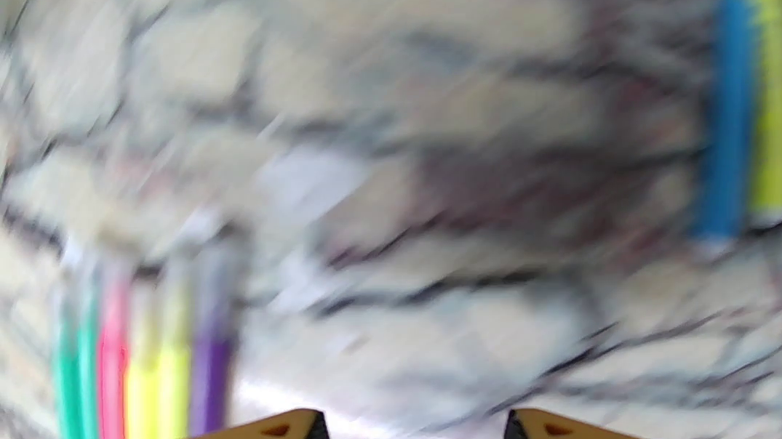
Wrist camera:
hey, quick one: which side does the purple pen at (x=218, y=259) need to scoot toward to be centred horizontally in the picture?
right
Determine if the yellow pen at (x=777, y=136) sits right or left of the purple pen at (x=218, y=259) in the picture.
right
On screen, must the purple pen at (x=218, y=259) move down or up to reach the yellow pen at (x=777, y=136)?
up
